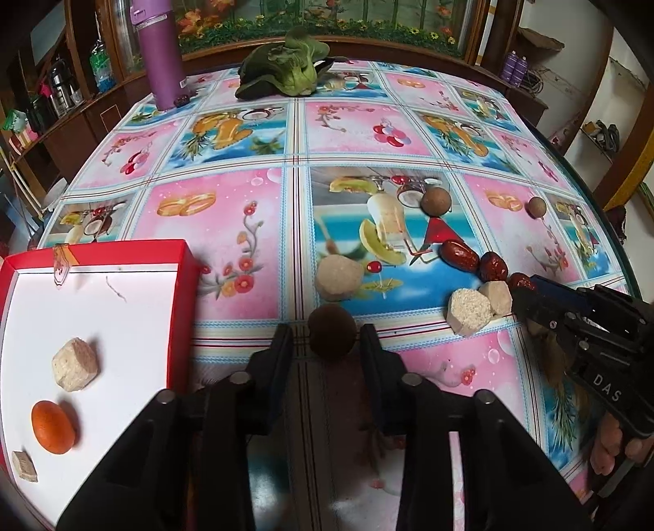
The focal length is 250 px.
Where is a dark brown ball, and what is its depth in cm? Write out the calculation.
Pixel: (332, 333)
Edges: (309, 335), (356, 330)
Size in the image = √((356 − 309)² + (335 − 330)²) = 47 px
True size ≈ 2.1 cm
Distance from the camera = focal length × true size ÷ size in the image = 250 × 2.1 ÷ 47 = 11.2 cm
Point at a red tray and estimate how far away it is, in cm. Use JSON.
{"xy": [180, 306], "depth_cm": 10.6}
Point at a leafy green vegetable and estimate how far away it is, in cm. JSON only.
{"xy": [286, 74], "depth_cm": 23.6}
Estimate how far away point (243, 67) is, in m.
0.211
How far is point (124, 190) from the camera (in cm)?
17.7
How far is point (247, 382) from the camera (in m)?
0.071
